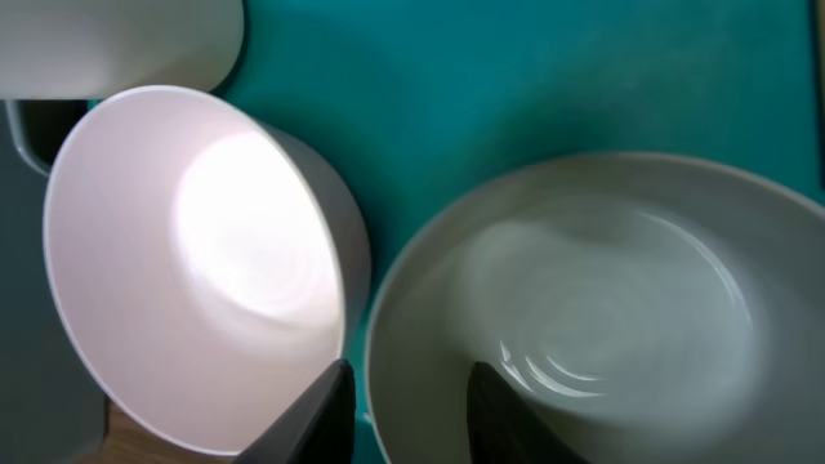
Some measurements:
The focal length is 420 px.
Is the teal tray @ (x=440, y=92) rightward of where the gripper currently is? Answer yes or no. yes
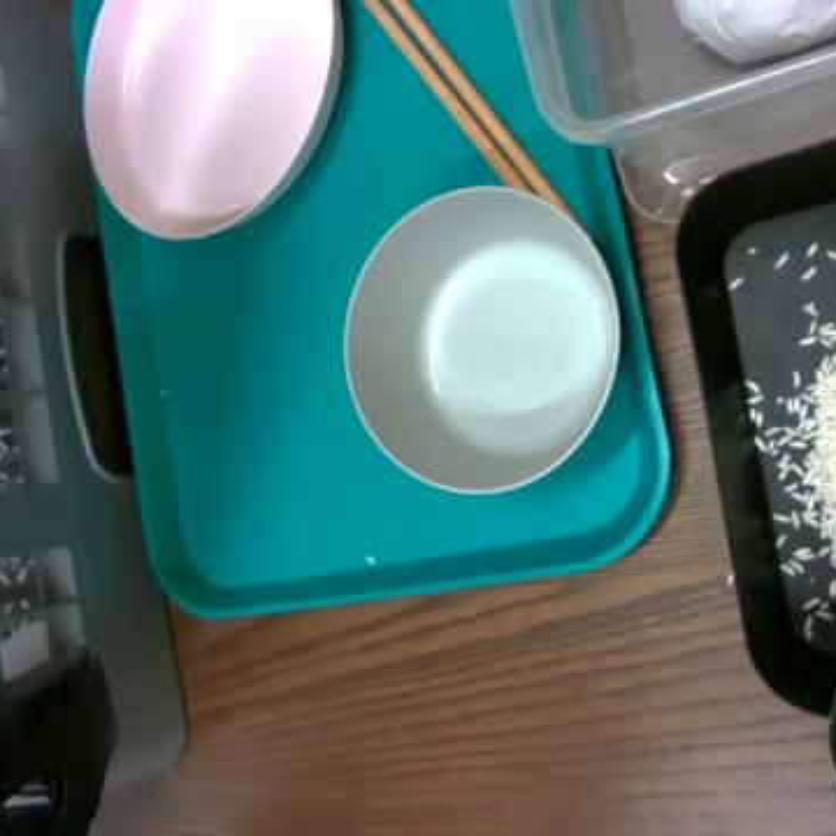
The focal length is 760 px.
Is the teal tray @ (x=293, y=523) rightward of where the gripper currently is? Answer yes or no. no
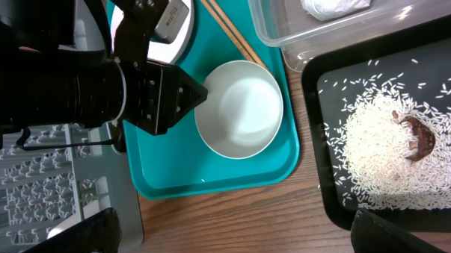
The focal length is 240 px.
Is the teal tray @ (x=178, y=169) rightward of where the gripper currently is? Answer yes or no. no
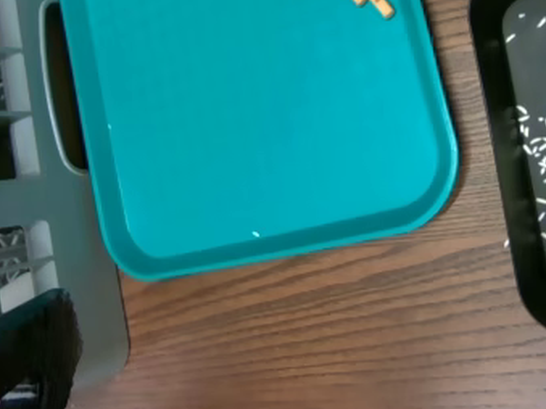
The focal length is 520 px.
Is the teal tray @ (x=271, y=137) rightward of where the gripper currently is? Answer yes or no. no
